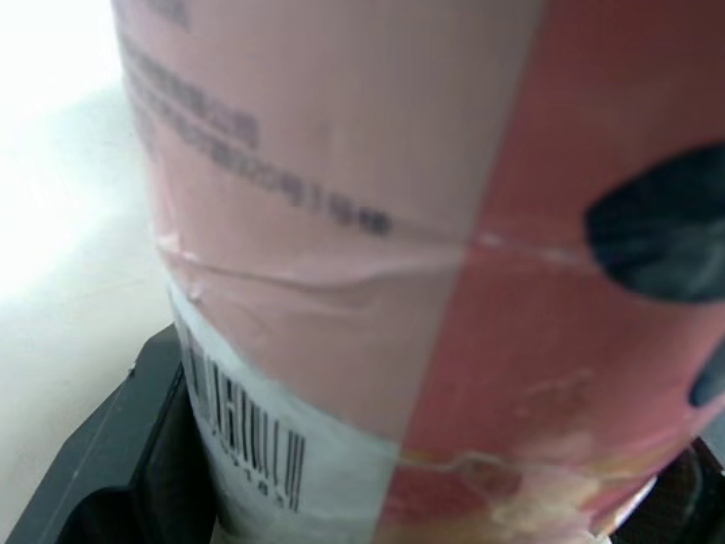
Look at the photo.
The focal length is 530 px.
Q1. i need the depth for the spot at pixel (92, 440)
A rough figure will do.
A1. Approximately 6cm.

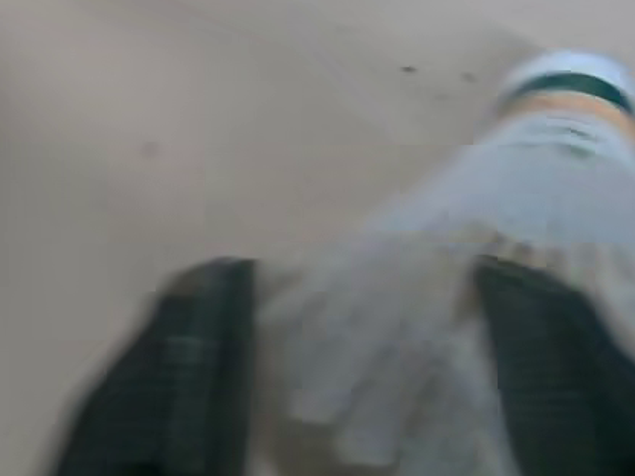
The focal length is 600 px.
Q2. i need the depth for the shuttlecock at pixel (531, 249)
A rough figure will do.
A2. Approximately 10cm.

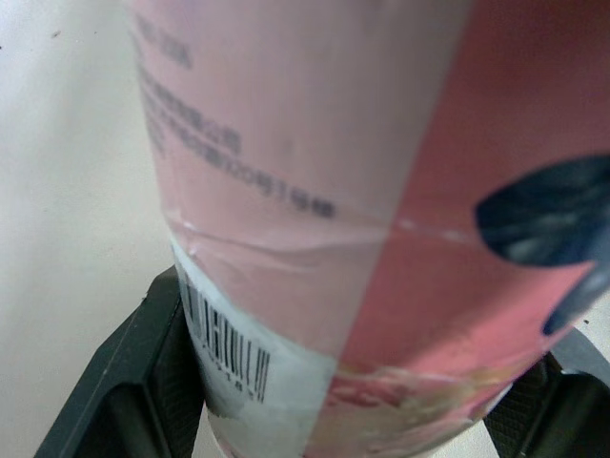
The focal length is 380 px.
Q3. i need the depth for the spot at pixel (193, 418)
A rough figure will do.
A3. Approximately 7cm.

